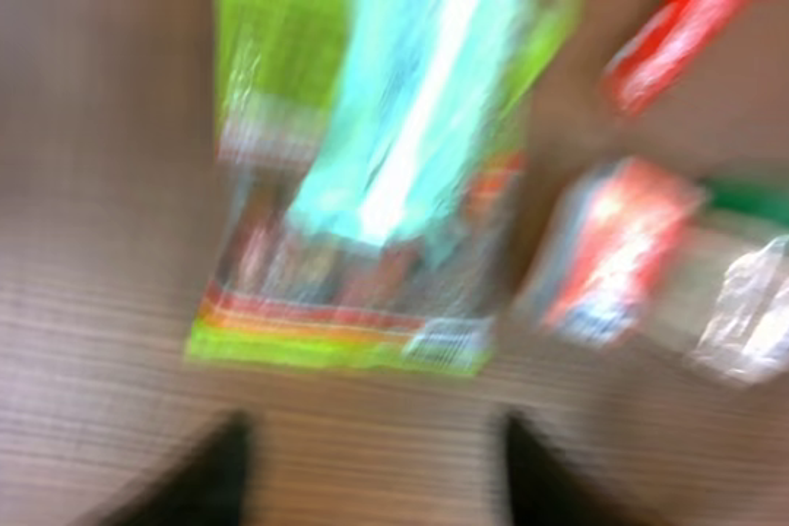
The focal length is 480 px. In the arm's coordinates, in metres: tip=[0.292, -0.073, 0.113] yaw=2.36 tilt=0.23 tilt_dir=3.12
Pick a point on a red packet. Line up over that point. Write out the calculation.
Red packet: pixel (656, 56)
Going straight down, the gripper lands at: (337, 277)
Offset right in the picture ≈ 0.146 m
Offset up in the picture ≈ 0.090 m
Picture right, in the arm's axes = (cos(yaw), sin(yaw)) = (cos(2.36), sin(2.36)) = (-0.710, 0.704)
Picture up, in the arm's axes = (-sin(yaw), cos(yaw)) = (-0.704, -0.710)
Move = offset right × picture right + offset up × picture up = 0.146 × (-0.710, 0.704) + 0.090 × (-0.704, -0.710) = (-0.167, 0.039) m
New position = tip + move = (0.292, -0.073) + (-0.167, 0.039) = (0.125, -0.034) m
Length of the move = √((-0.167)² + 0.039²) = 0.171 m
Already lined up (within 0.02 m)? 0.171 ≥ 0.02, so no
